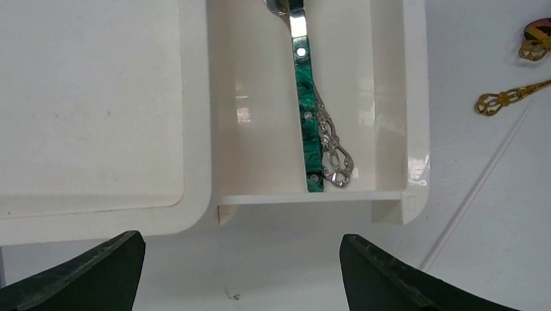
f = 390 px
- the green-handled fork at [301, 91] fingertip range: 16.8 centimeters
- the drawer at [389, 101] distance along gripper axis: 13.0 centimeters
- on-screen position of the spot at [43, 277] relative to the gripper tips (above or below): below
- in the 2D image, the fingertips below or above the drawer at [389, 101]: below
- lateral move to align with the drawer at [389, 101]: right 9.3 centimeters
